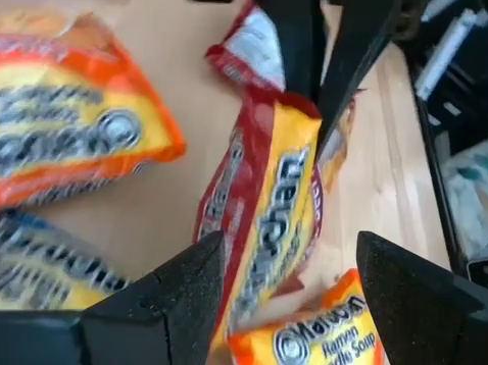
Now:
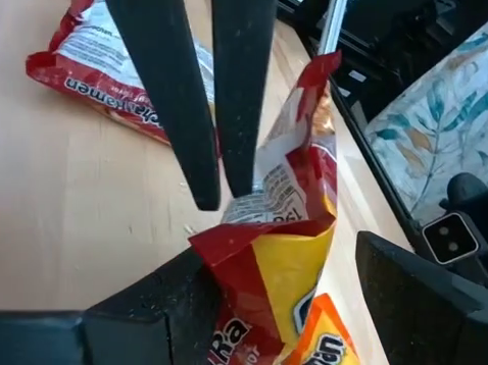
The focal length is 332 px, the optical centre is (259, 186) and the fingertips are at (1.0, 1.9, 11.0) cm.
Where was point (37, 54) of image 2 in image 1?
[214, 45]
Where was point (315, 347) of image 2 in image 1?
[344, 300]
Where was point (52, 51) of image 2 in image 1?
[222, 44]
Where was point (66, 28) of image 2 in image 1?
[233, 28]
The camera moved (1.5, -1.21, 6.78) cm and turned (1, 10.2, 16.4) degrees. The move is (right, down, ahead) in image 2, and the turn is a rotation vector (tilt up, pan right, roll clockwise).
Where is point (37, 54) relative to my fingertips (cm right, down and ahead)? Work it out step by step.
Same point in image 1: (214, 45)
Lens distortion: small
With the camera's turn undone = (214, 45) rotated by (-1, -10.2, -16.4) degrees = (113, 72)
Parallax in x = 113 − 37 = 76 px
Pixels from centre = 113 − 259 = -146 px
Depth = (focal length × move right − pixels from centre × move ahead) / parallax = (332 × 1.5 − (-146) × 6.78) / 76 = (498 − (-989.88)) / 76 = 1487.88 / 76 = 19.6 cm
Right of the camera ≈ -13.3 cm
Down from the camera ≈ -7.9 cm
Offset = (right, down, depth) − fingertips = (-13.3, -7.9, 19.6) − (1.0, 1.9, 11.0) = (-14.3, -9.8, 8.6) cm
If I closed now, would that point be between the fingertips? no
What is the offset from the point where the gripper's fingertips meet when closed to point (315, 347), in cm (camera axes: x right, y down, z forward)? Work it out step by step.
Same point in image 1: (344, 300)
Lens distortion: small
With the camera's turn undone = (344, 300) rotated by (-1, -10.2, -16.4) degrees = (313, 283)
Parallax in y = 283 − 347 = -64 px
Pixels from centre = 283 − 186 = 97 px
Depth = (focal length × move down − pixels from centre × move ahead) / parallax = (332 × (-1.21) − 97 × 6.78) / (-64) = (-401.72 − 657.66) / (-64) = -1059.38 / (-64) = 16.6 cm
Right of the camera = (x − centre x) × depth / focal length = (315 − 259) × 16.6 / 332 = 2.8 cm
Down from the camera = (y − centre y) × depth / focal length = (347 − 186) × 16.6 / 332 = 8.1 cm
Offset = (right, down, depth) − fingertips = (2.8, 8.1, 16.6) − (1.0, 1.9, 11.0) = (1.8, 6.2, 5.6) cm
If I closed now, would that point be between the fingertips? no
